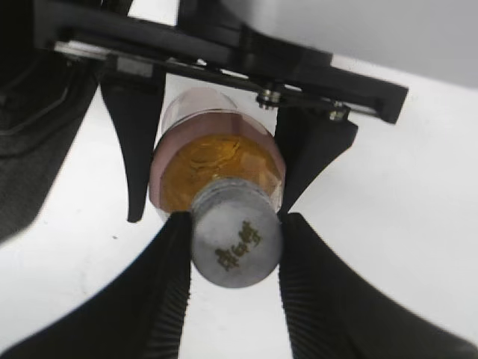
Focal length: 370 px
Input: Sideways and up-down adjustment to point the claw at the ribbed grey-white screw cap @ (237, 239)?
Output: 0 millimeters to the left and 8 millimeters up.
